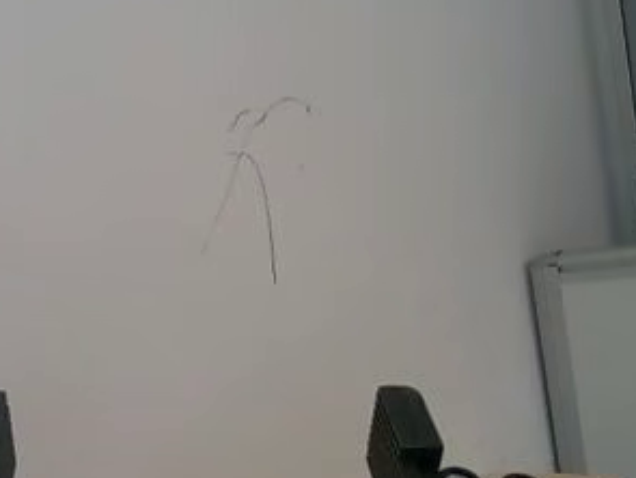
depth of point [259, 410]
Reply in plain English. Measured from the camera, point [259, 410] is 670 millimetres away.
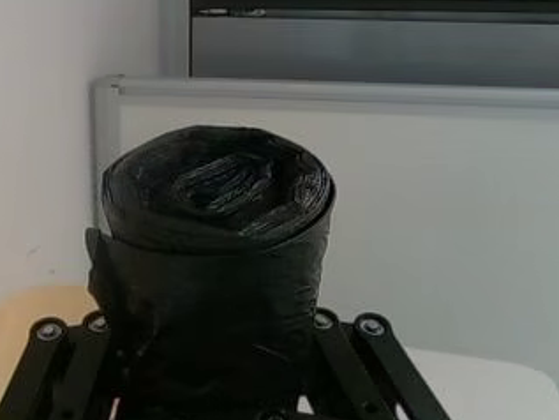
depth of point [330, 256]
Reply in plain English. Measured from the camera, point [330, 256] is 840 millimetres away.
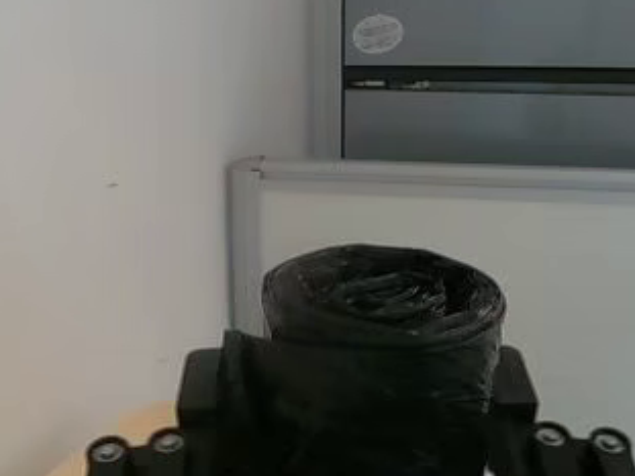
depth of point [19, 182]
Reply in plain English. Measured from the camera, point [19, 182] is 541 millimetres away.
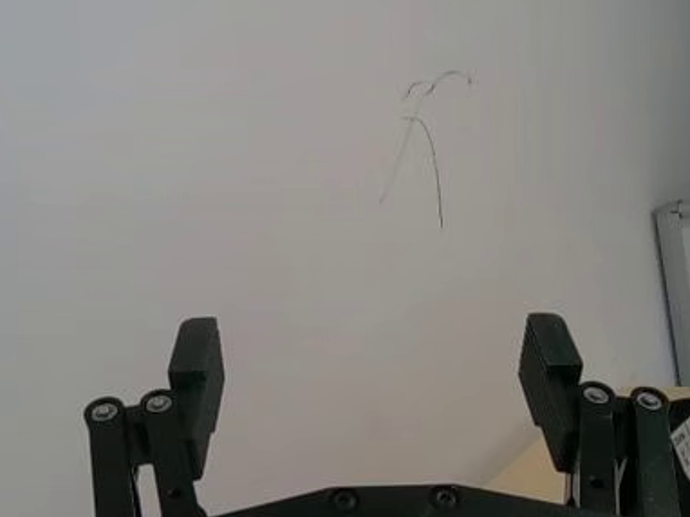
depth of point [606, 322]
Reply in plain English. Measured from the camera, point [606, 322] is 890 millimetres away.
